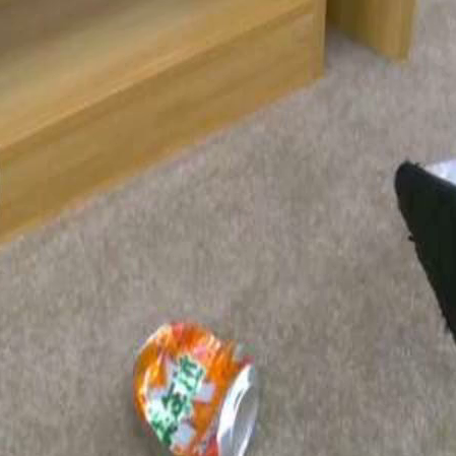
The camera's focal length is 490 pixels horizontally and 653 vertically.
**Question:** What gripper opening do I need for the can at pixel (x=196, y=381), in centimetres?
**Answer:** 9.4 cm

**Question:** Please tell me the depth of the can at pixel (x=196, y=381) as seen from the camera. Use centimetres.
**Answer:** 37.3 cm

